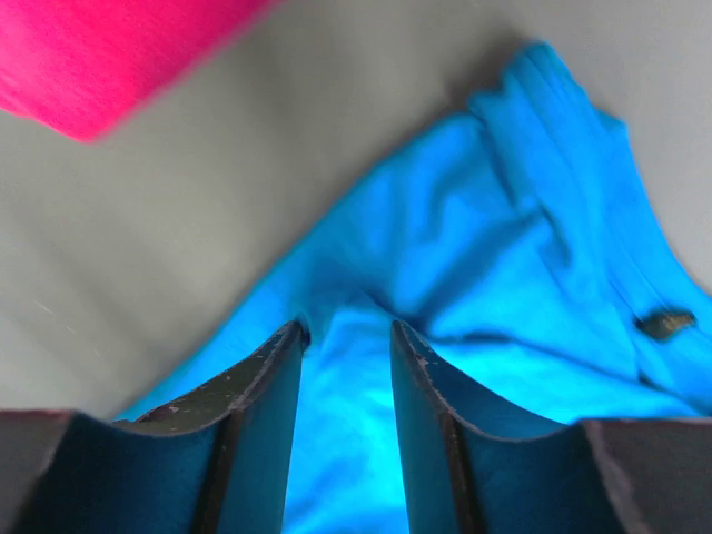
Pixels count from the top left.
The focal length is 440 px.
In this picture, how far from the camera is pixel (x=615, y=132)?
roughly 12.7 cm
how far past the pink-red shirt seen at (x=99, y=55) is pixel (x=404, y=514), depth-wise
roughly 13.7 cm
So which is further, pixel (x=671, y=193) or pixel (x=233, y=436)?
pixel (x=671, y=193)
Okay, pixel (x=49, y=326) versus pixel (x=520, y=298): which one's closer to the camera?
pixel (x=520, y=298)
depth from camera for pixel (x=665, y=272)
roughly 15.3 cm
